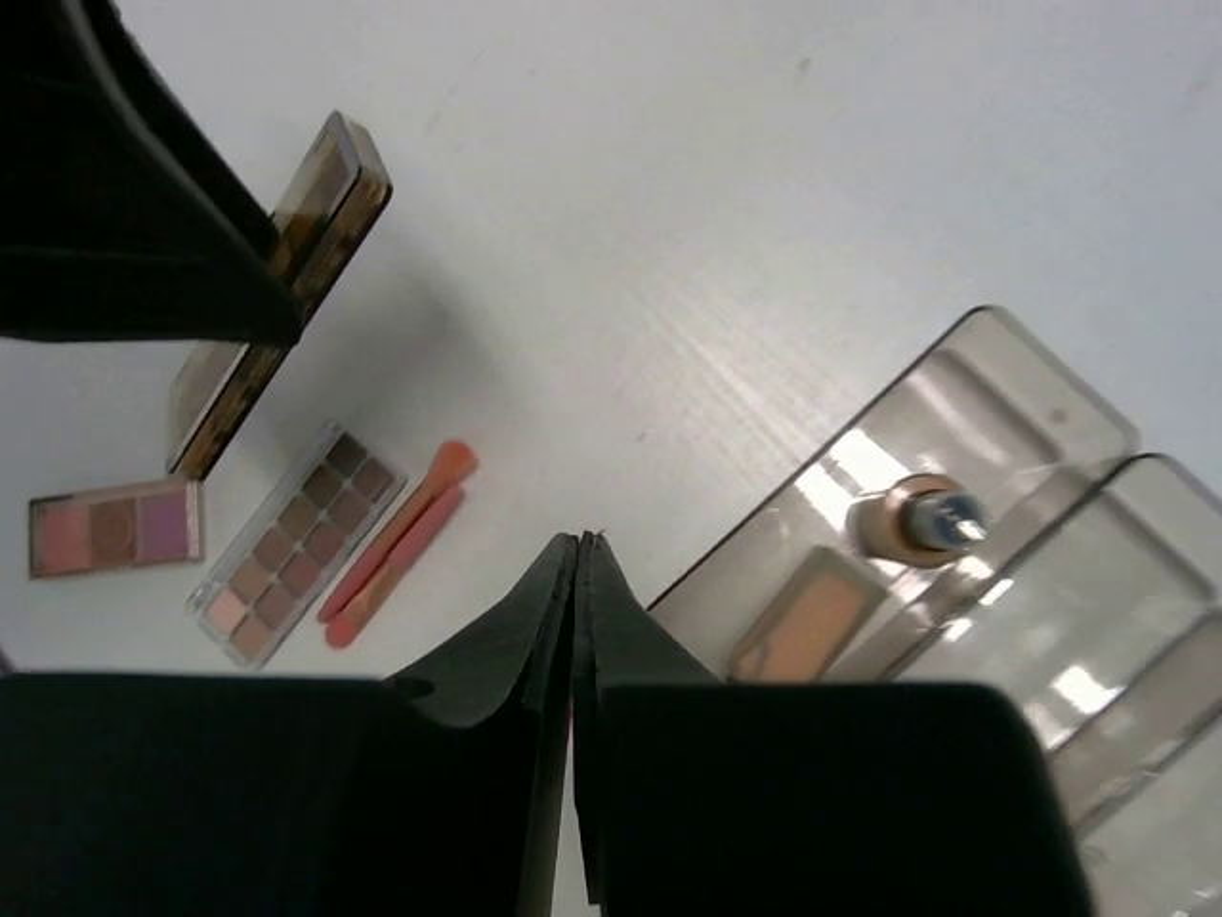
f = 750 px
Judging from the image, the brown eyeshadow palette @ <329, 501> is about 13cm long.
